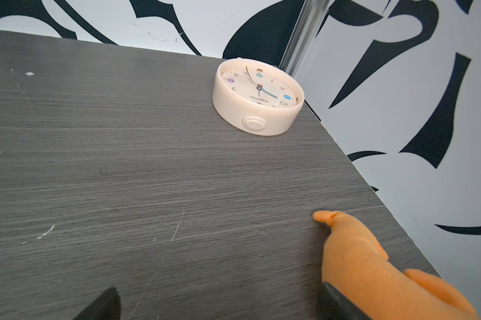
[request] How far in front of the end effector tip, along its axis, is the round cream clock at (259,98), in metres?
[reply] 0.224 metres.
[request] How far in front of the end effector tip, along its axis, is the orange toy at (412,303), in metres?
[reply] 0.009 metres.
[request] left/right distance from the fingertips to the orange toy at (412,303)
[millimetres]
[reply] 101 millimetres to the right.
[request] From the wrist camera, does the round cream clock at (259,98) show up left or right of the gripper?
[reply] Right.
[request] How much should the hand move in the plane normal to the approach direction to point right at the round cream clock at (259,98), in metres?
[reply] 0.043 metres to the right / 0.049 metres up.
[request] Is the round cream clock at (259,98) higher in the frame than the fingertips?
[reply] Yes.
